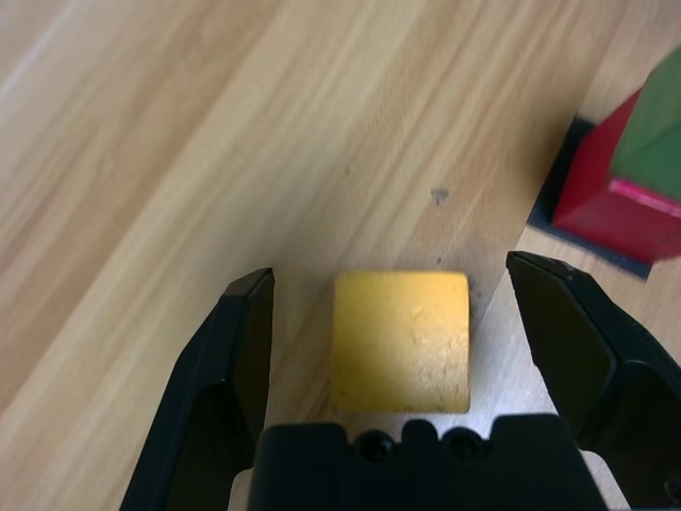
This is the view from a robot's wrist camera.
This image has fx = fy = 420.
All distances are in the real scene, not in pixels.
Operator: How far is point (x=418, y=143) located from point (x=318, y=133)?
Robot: 4 cm
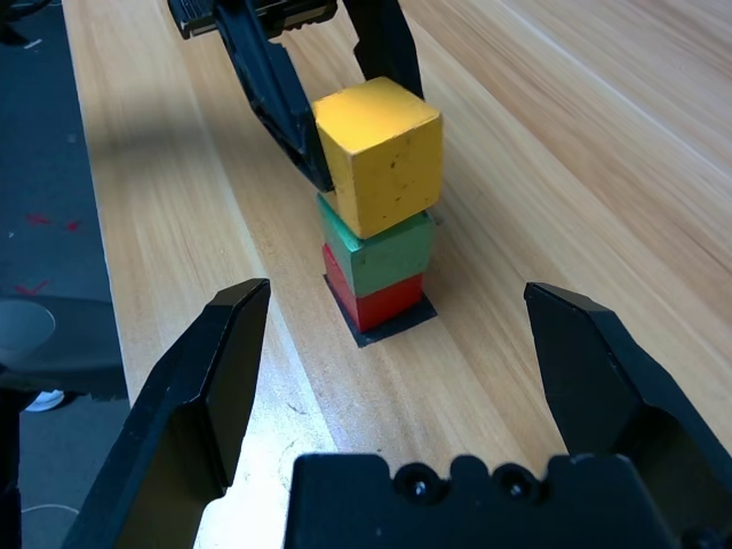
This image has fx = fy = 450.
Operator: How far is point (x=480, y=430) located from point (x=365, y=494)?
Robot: 18 cm
